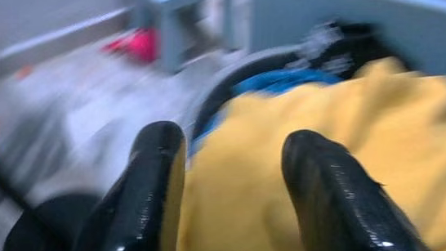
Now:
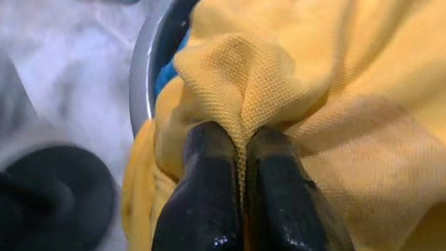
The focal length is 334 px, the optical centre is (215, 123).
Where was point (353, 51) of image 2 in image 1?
hidden
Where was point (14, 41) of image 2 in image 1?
[69, 94]
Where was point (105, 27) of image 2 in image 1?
[148, 92]
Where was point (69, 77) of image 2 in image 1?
[109, 131]
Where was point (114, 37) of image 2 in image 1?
[154, 101]
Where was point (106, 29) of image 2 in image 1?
[148, 93]
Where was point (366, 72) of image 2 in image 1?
hidden
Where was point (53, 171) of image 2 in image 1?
[80, 213]
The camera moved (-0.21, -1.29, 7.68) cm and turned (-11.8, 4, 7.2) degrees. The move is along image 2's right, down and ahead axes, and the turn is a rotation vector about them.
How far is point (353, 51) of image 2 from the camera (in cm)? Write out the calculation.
Match in image 1: hidden, so can't triangulate
Depth by eye ≈ 11.6 cm
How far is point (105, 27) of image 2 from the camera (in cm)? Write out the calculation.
Match in image 1: (148, 92)
Lens distortion: small
Corrected for the turn = (148, 92) rotated by (11.8, -4, -7.2) degrees = (112, 30)
Disparity in x = 112 - 105 = 7 px, too small to triangulate
Depth by eye ≈ 100.3 cm
